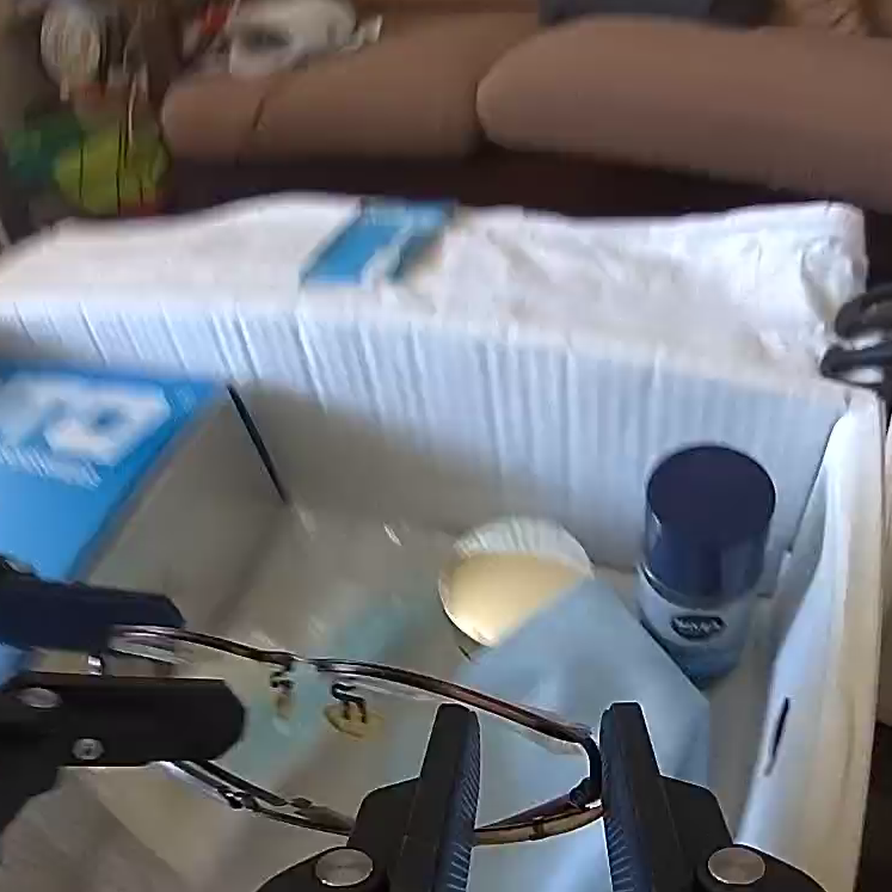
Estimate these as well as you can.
How far is the open white shoebox near (539, 365) from where the picture was taken, in inches?
Answer:
8.5
Where in the image can you see a navy-capped bottle?
Answer:
(706, 545)
